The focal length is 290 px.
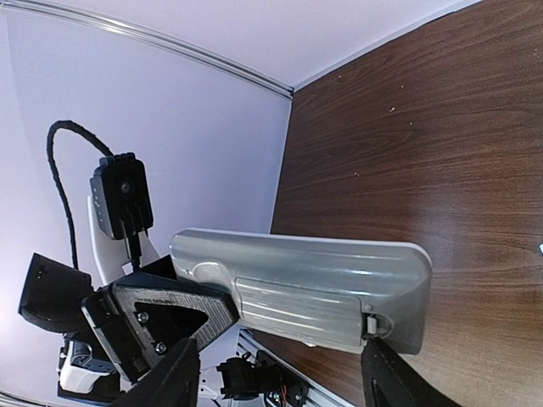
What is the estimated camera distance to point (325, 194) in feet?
1.956

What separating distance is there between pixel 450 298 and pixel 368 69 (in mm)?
478

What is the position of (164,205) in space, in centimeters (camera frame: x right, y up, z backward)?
(-27.0, -0.9, -66.4)

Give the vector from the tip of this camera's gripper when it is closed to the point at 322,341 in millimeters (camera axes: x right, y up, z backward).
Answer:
(17, -1, -12)

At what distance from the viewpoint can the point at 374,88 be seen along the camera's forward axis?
0.532 metres

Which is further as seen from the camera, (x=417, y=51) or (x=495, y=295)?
(x=417, y=51)

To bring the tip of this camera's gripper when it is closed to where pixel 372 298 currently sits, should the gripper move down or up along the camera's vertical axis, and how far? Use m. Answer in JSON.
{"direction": "up", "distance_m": 0.022}

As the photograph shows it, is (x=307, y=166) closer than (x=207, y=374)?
No

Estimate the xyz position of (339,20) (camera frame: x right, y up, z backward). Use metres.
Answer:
(0.139, 0.392, -0.528)

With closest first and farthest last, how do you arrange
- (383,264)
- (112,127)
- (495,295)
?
1. (383,264)
2. (495,295)
3. (112,127)

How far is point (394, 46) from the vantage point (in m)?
0.502

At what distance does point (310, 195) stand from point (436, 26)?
1.465 feet

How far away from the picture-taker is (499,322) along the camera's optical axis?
9.92 inches

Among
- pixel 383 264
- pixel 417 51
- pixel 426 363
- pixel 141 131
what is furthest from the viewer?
pixel 141 131

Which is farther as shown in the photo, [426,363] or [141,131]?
[141,131]

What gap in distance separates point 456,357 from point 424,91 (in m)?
0.415

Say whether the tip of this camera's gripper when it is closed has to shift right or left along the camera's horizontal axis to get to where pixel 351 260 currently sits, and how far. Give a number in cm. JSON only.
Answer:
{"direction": "right", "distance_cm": 2.4}

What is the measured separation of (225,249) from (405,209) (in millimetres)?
370

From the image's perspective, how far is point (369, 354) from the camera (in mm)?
85

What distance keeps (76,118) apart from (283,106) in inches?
23.34

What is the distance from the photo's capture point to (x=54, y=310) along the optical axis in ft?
0.565

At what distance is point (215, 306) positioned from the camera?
126 mm

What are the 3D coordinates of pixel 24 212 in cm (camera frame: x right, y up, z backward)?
(-57.2, -2.4, -48.0)

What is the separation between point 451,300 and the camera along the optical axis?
0.317 metres

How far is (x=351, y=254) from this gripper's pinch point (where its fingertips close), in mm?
44

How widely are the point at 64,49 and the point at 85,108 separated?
0.617 ft

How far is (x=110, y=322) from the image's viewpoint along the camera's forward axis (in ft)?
0.481
